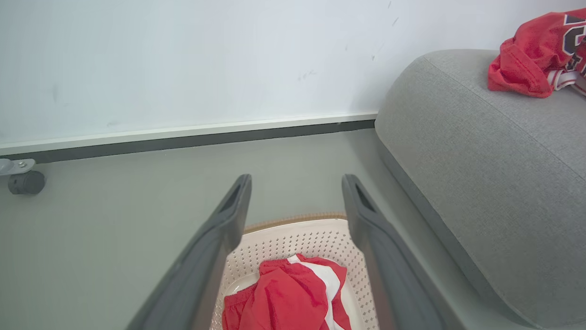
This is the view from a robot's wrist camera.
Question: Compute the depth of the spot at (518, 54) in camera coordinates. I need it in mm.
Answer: The camera is 365mm from the spot at (518, 54).

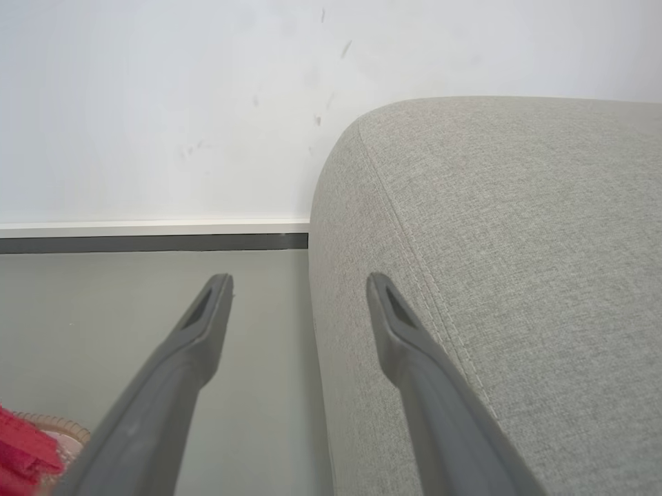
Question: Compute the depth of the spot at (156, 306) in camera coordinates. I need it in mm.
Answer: The camera is 531mm from the spot at (156, 306).

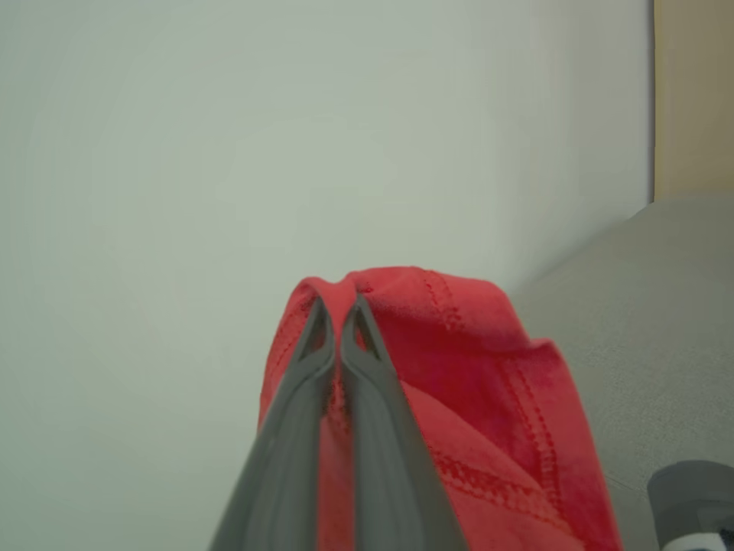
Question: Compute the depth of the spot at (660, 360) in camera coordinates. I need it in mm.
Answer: The camera is 538mm from the spot at (660, 360).

